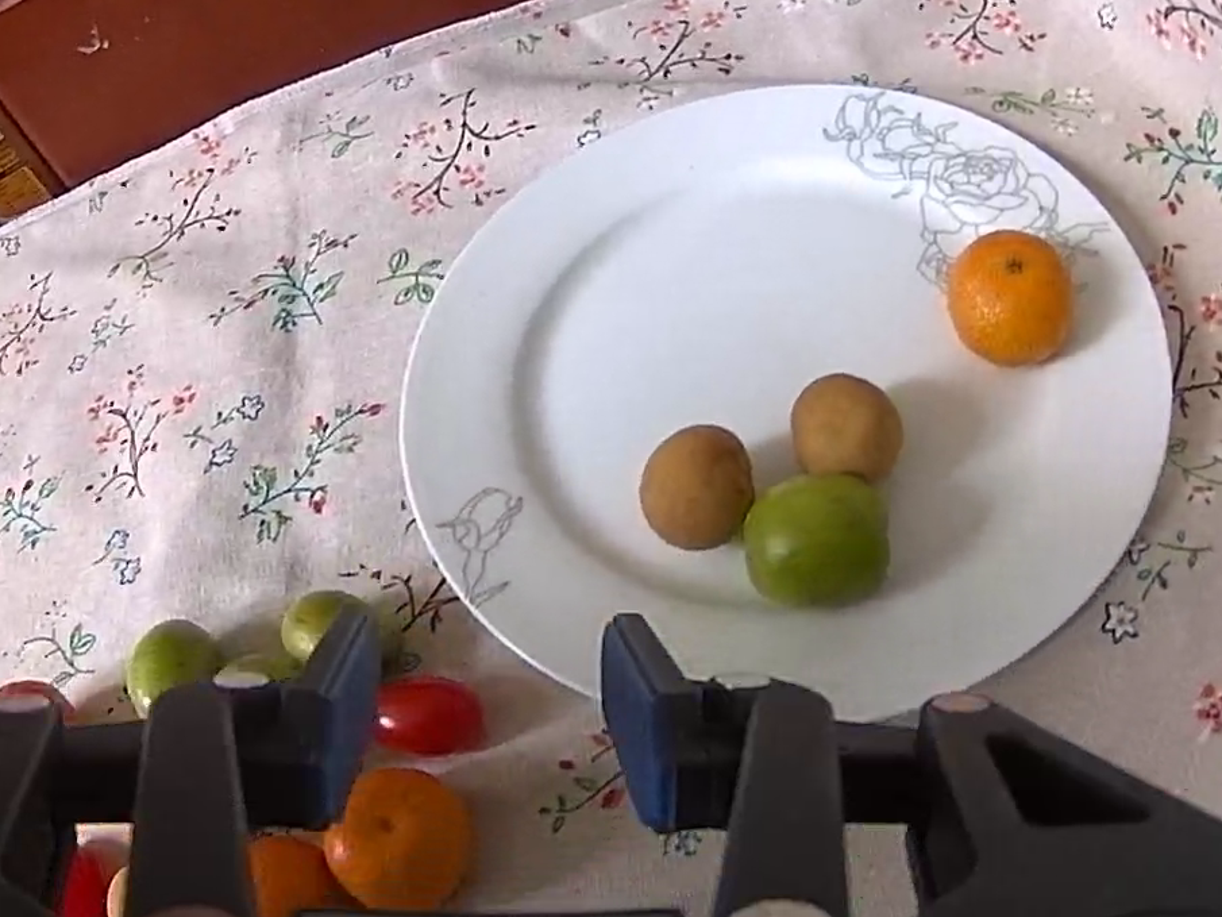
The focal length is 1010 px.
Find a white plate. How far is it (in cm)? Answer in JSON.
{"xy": [748, 245], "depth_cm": 28.6}
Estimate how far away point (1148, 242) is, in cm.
24.1
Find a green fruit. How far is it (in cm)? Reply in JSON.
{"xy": [816, 531], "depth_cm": 20.0}
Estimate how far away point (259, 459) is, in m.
0.308
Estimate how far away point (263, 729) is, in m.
0.098
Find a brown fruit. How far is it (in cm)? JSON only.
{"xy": [696, 482], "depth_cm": 22.2}
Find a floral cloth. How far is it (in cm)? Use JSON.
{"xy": [126, 415], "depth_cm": 34.6}
